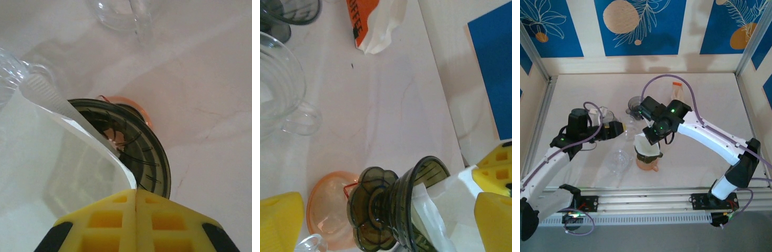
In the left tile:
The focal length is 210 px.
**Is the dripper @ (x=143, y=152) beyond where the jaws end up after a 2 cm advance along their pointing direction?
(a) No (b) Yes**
b

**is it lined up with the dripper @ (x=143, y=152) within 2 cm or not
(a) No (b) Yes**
b

